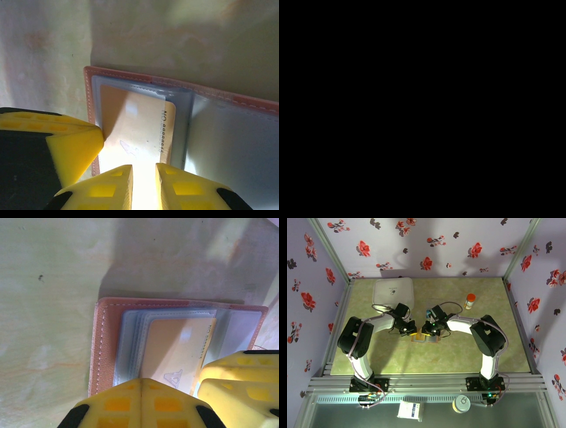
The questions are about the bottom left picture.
> i need the depth for the yellow-orange card at <174, 344>
Use a full sentence.
The estimated depth of the yellow-orange card at <174, 344> from the camera is 9.8 cm.
> Which of pixel <240, 229> or pixel <241, 291> is the shorter distance from the camera? Use a full sentence.
Checking pixel <240, 229> against pixel <241, 291>, the one with less depth is pixel <240, 229>.
> Need the closer of pixel <251, 356> and pixel <139, 389> to the camera. Use a full sentence.
From the camera's viewpoint, the closer of pixel <251, 356> and pixel <139, 389> is pixel <139, 389>.
> Find the distance between pixel <230, 401> and the camera. Use a full sentence.
The distance from the camera to pixel <230, 401> is 8.7 cm.
> So how far away from us is pixel <198, 230> in this picture? Use a full sentence.
Along the camera's viewing axis, pixel <198, 230> is 9.2 cm out.
> distance from camera to pixel <235, 228>? Use a full sentence.
The camera is separated from pixel <235, 228> by 10.8 cm.
